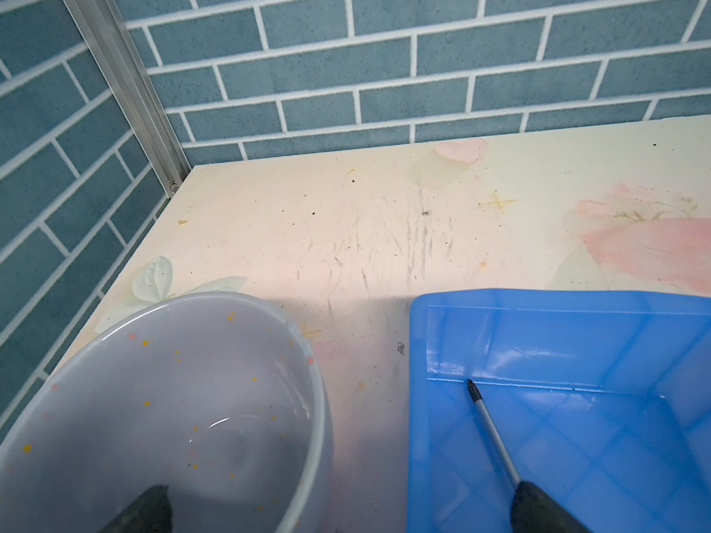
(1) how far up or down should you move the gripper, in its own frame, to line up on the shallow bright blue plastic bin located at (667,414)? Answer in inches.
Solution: Down: 1.6 inches.
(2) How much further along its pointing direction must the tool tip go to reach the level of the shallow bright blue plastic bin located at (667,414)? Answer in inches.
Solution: 2.4 inches.
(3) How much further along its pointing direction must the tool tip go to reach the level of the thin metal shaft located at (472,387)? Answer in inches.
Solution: 3.1 inches.
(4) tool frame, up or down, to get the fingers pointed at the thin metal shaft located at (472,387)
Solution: Down.
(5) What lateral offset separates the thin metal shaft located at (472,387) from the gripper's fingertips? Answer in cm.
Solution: Right: 7.0 centimetres.
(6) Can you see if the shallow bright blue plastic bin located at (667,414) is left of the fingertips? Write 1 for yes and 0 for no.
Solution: 0
